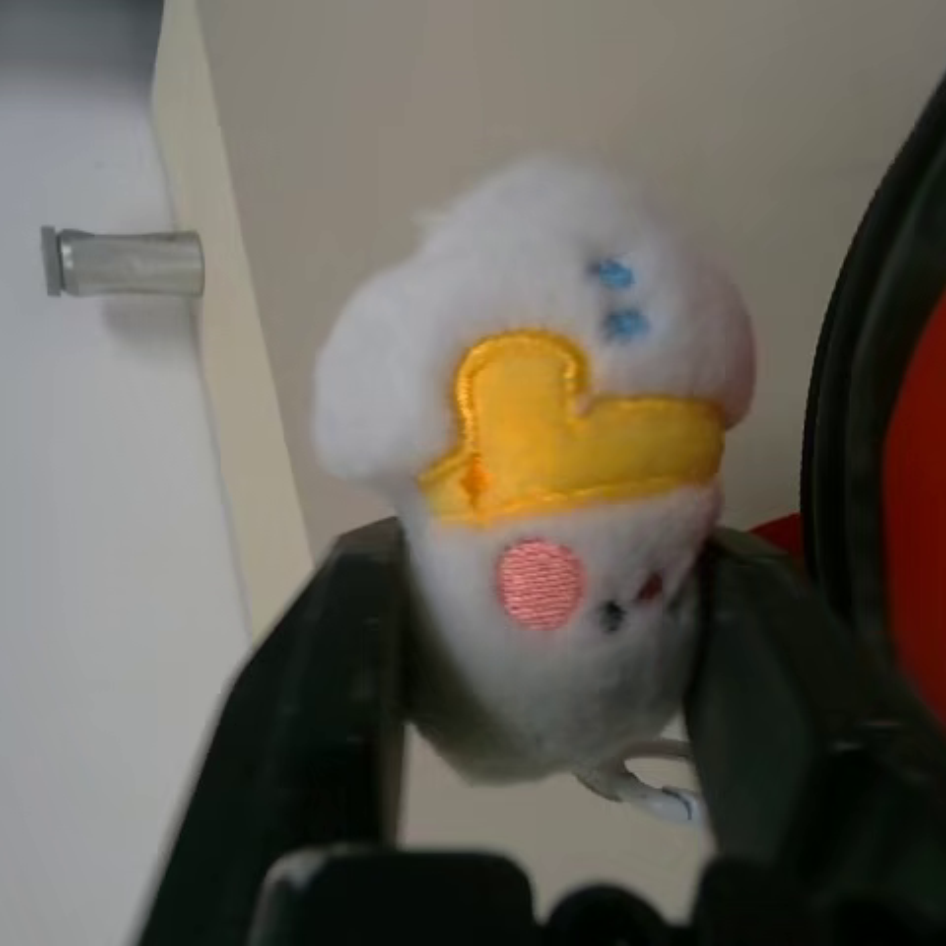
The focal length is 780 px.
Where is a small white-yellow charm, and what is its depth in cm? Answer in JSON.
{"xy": [533, 395], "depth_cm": 7.5}
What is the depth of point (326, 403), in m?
0.083
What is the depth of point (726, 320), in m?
0.081
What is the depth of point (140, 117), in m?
0.767
